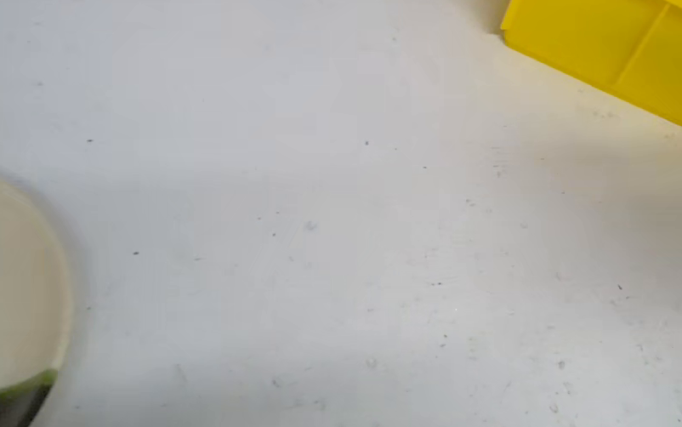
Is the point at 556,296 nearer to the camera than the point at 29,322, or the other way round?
the point at 29,322

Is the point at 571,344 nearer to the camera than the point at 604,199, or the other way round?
the point at 571,344

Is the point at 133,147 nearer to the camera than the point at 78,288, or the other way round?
the point at 78,288

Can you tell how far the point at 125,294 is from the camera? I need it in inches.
9.8 inches

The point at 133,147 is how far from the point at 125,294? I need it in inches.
3.0 inches

